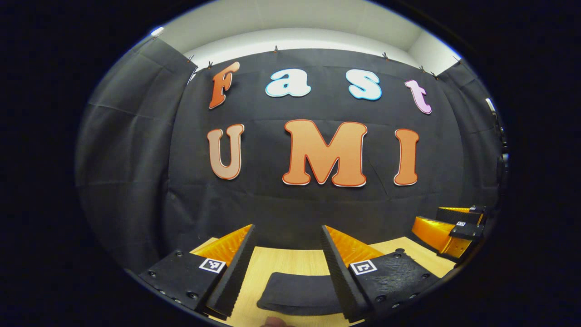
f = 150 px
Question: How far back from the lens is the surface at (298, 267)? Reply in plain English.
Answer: The photo places the surface at (298, 267) at a depth of 481 millimetres.

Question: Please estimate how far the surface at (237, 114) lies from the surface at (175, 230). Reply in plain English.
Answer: The surface at (237, 114) and the surface at (175, 230) sit about 911 millimetres from each other.

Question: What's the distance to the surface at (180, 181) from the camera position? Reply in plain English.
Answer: Looking through the camera, the surface at (180, 181) is about 699 millimetres away.

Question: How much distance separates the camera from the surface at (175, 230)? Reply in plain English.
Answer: The estimated depth of the surface at (175, 230) from the camera is 632 millimetres.

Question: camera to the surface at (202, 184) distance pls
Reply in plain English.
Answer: The distance between the lens and the surface at (202, 184) is 721 millimetres.

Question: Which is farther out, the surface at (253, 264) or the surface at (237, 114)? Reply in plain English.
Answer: Ranking the surface at (253, 264) and the surface at (237, 114) by depth, the farther comes out as the surface at (237, 114).

